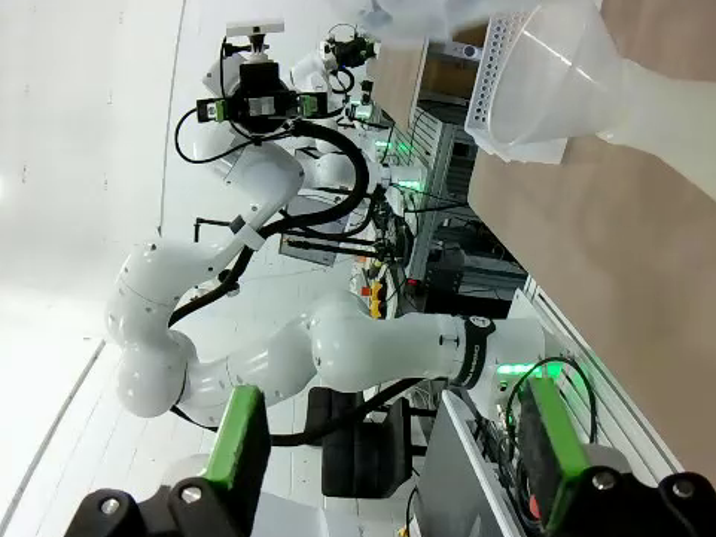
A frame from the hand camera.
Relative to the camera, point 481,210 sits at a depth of 91 cm.
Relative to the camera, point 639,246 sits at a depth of 47 cm.
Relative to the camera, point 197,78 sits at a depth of 451 cm.
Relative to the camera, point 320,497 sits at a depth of 288 cm.
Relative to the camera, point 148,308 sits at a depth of 80 cm.
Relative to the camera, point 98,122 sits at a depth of 447 cm.
